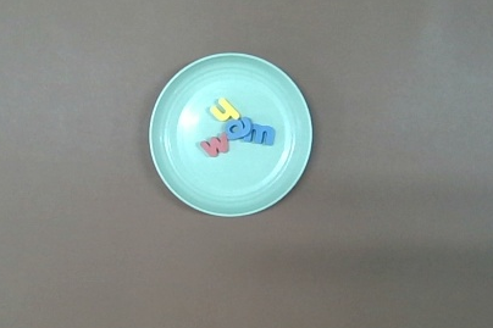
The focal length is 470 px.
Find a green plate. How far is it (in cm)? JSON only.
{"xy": [241, 181], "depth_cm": 60.6}
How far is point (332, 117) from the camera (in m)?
0.600
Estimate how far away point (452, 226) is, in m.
0.613
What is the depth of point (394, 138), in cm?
60.1
